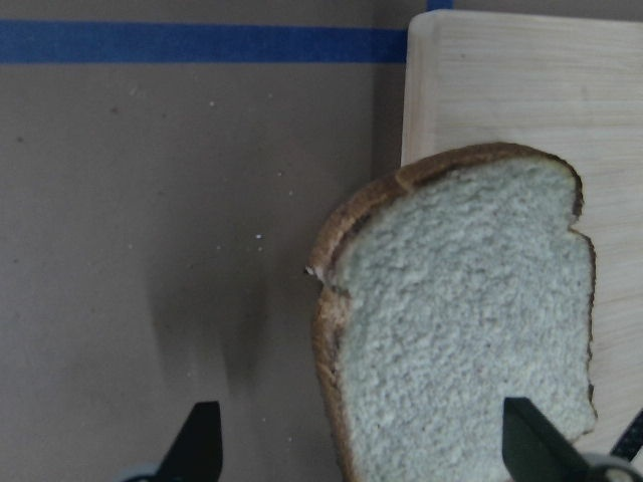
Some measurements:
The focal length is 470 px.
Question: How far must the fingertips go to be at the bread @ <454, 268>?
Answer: Approximately 5.8 centimetres.

